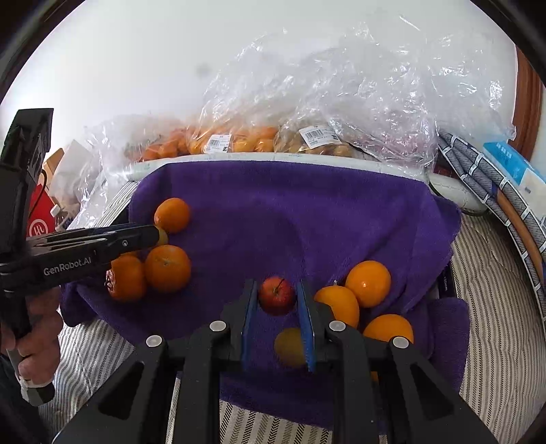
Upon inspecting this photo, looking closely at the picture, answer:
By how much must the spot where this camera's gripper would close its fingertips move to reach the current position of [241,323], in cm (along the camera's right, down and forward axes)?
(-1.6, 0.1, -4.9)

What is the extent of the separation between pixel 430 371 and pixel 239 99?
0.396m

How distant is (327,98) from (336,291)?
0.259 meters

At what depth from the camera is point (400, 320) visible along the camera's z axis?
9.2cm

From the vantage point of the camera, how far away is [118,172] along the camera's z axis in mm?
283

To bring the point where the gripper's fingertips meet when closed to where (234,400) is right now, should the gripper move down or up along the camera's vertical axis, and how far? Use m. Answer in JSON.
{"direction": "down", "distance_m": 0.051}

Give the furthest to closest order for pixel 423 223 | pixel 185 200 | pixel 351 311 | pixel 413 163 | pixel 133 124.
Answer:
pixel 133 124 → pixel 185 200 → pixel 413 163 → pixel 423 223 → pixel 351 311

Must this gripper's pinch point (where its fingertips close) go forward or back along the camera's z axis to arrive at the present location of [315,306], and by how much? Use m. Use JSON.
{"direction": "back", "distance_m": 0.036}

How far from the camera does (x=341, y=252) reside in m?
0.162

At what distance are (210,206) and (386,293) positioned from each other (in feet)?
0.642

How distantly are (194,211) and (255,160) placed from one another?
0.091 m

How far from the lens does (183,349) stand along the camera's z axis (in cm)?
6.6

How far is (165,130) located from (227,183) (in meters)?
0.246

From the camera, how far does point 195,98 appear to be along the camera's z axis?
0.334 m

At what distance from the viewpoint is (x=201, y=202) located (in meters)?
0.236

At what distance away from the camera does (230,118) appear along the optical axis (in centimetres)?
31.6

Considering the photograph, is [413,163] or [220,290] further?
[413,163]

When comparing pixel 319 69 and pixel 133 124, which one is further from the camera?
pixel 133 124

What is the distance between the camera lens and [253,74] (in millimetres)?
279

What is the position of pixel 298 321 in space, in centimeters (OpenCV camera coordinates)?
(1.4, 6.0, 13.3)

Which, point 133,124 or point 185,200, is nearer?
point 185,200

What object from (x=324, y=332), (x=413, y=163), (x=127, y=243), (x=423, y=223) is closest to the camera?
(x=324, y=332)

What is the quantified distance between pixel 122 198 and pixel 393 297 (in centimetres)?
41.0

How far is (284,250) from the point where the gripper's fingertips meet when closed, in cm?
5.1

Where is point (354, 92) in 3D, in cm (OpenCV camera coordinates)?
(10.8, -19.5, 23.0)

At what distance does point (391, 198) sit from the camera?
0.594 feet

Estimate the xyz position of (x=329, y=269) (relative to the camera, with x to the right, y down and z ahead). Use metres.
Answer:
(0.039, 0.028, 0.153)
